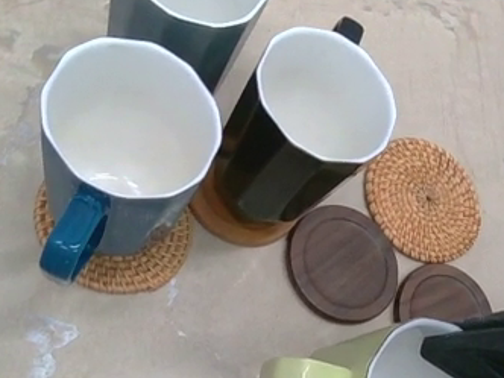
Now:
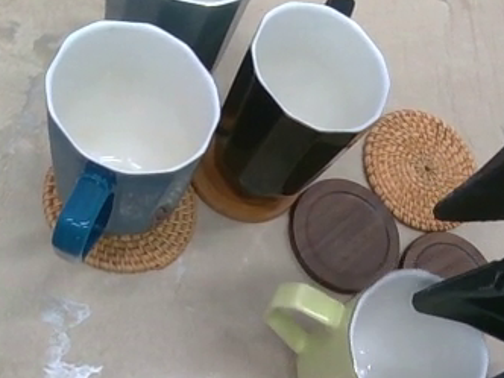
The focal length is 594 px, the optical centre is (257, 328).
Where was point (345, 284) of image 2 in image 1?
[340, 314]
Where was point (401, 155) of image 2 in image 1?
[403, 184]
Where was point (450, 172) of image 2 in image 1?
[451, 203]
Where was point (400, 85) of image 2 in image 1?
[403, 112]
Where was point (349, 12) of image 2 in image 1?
[358, 39]
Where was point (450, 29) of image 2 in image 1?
[456, 59]
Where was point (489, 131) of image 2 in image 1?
[492, 163]
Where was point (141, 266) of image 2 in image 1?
[133, 287]
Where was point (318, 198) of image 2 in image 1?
[316, 224]
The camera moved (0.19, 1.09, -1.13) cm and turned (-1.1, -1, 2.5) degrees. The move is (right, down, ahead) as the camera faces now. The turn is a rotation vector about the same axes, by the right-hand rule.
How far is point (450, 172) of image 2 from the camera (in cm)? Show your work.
In image 1: (451, 203)
Lens distortion: small
With the camera's turn undone = (451, 203) rotated by (1.1, 1, -2.5) degrees = (457, 182)
Shift in y = 182 - 172 = 10 px
Pixels from centre = 182 - 328 = -146 px
Depth = (focal length × move down - pixels from centre × move ahead) / shift = (594 × 1.09 - (-146) × (-1.13)) / 10 = (647.46 - 164.98) / 10 = 482.48 / 10 = 48.2 cm
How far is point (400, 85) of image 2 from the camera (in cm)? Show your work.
In image 1: (403, 112)
Lens distortion: small
With the camera's turn undone = (403, 112) rotated by (1.1, 1, -2.5) degrees = (405, 92)
Shift in y = 92 - 85 = 7 px, too small to triangulate
Depth by eye ≈ 50.0 cm
